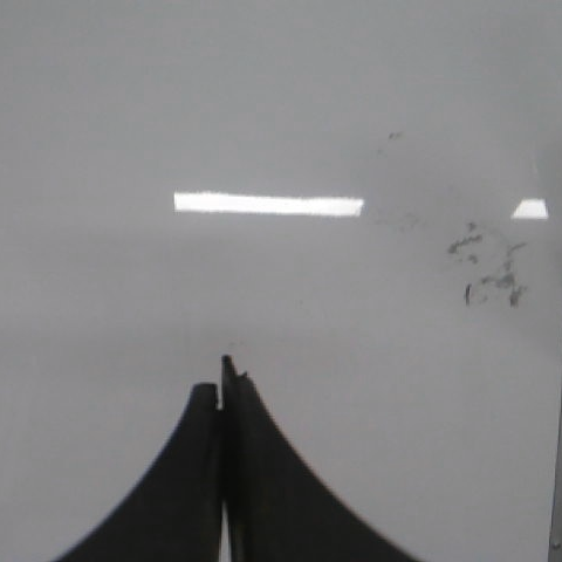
Question: How far forward along the gripper's pointing direction does the whiteboard at 38,309 sit relative to the gripper's fingertips (cm)?
Answer: 25.5 centimetres

Question: For the whiteboard at 38,309, what's the left/right correction for the gripper (cm)?
Answer: 12.4 centimetres left

